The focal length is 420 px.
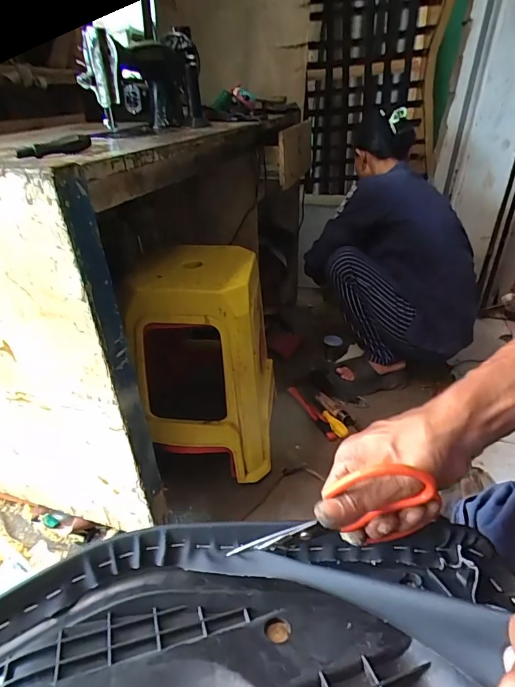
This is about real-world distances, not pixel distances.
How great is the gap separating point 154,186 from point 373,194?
700 mm

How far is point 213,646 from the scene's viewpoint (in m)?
0.31

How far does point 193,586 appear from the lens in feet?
1.13

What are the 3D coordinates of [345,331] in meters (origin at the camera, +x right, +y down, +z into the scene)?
(0.321, -0.044, 1.517)

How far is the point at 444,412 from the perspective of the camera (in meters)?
0.32

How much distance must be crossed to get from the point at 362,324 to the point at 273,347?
0.32m

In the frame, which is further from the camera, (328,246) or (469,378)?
(328,246)

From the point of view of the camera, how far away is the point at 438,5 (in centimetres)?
166.9

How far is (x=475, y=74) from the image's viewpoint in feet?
5.06

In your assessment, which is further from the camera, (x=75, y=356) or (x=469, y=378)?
(x=75, y=356)

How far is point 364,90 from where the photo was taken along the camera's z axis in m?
1.60

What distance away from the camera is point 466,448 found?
1.051 feet

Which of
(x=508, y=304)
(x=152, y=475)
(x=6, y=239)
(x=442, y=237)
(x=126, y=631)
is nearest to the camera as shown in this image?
(x=126, y=631)

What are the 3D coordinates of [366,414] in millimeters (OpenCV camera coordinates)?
(302, 197, 1149)

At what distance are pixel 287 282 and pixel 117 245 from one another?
0.83 m

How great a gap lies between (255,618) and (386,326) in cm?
96.0

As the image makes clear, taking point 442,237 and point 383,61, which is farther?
point 383,61

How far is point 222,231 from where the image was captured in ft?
4.22

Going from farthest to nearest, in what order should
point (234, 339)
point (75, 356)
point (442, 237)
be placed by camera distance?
point (442, 237), point (234, 339), point (75, 356)

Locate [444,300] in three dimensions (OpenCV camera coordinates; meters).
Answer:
(0.520, -0.120, 1.153)

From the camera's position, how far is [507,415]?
1.058 feet

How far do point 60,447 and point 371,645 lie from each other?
0.61 meters

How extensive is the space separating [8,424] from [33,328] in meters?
0.26
